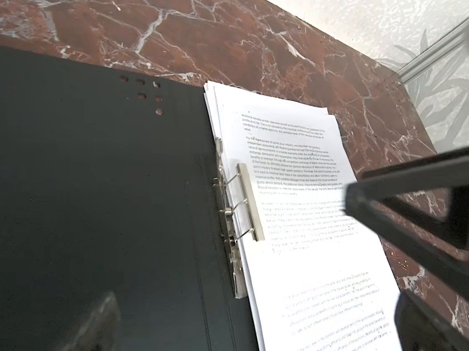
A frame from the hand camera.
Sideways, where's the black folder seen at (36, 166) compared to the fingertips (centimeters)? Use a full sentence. Measured left/right from the fingertips, the black folder seen at (36, 166) sits 14.7 centimeters to the left.
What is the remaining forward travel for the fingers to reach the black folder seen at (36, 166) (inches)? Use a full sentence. The remaining forward travel before the fingers are even with the black folder seen at (36, 166) is 4.1 inches.
